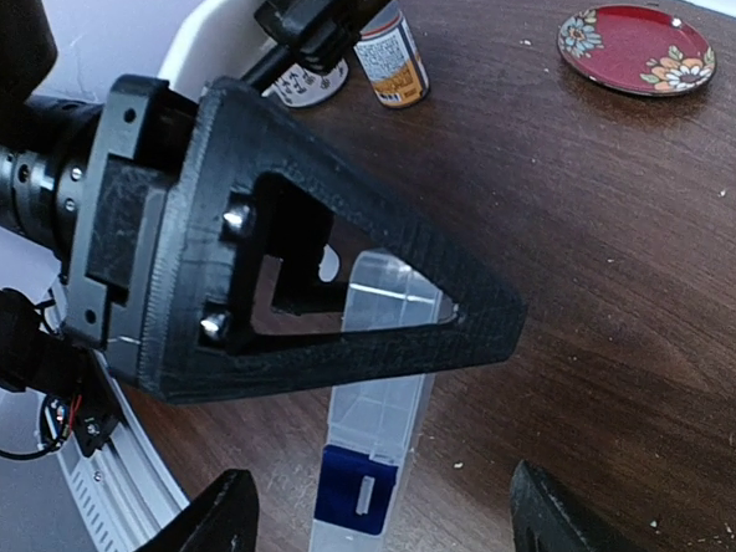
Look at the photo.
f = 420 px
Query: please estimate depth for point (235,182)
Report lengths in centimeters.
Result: 7.2 centimeters, roughly.
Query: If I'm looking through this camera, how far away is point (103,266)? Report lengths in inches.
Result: 3.1 inches from the camera.
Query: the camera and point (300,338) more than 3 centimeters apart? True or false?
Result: true
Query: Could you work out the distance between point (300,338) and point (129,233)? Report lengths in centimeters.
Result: Somewhere around 4.2 centimeters.
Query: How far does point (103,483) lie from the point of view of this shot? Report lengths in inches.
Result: Roughly 12.2 inches from the viewpoint.
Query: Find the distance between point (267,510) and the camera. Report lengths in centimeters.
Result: I'd estimate 25.4 centimeters.
